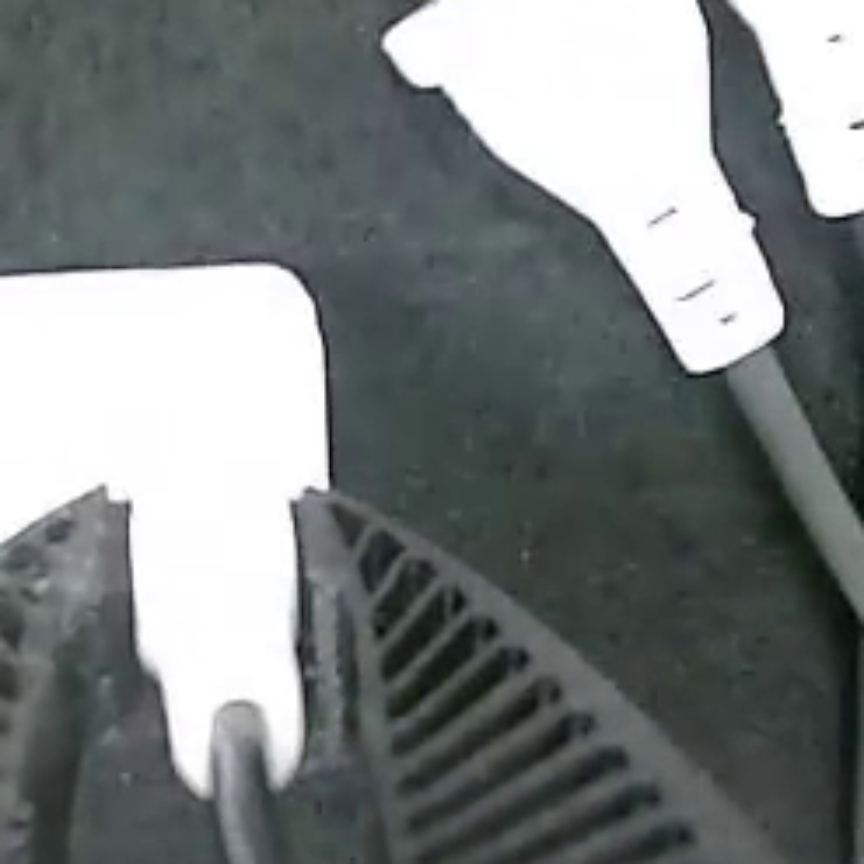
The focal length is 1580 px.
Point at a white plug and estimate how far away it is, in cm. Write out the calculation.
Pixel: (564, 47)
Endpoints: (481, 135), (691, 2)
Apparent span = √((691 − 481)² + (135 − 2)²) = 249 px
Real span ≈ 1.9 cm
Distance from the camera = focal length × real span / apparent span = 1580 × 1.9 / 249 = 12.1 cm
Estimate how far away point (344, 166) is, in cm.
13.3
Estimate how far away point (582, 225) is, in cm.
13.5
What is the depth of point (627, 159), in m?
0.126
